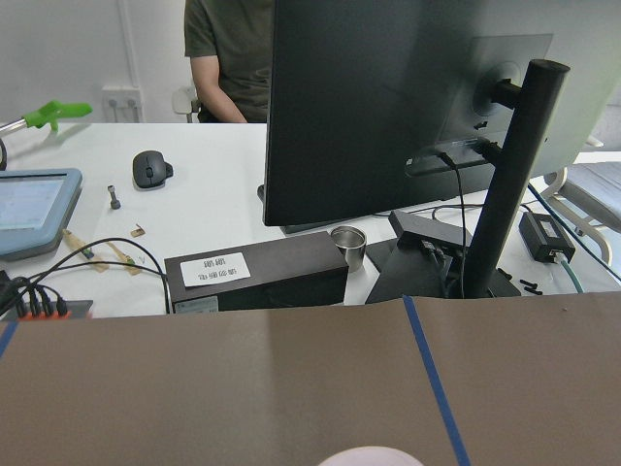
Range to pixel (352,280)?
26.0 in
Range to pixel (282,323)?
18.0 in
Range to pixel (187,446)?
13.9 in
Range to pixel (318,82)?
16.8 in
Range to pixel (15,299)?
20.3 in
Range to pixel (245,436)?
14.2 in
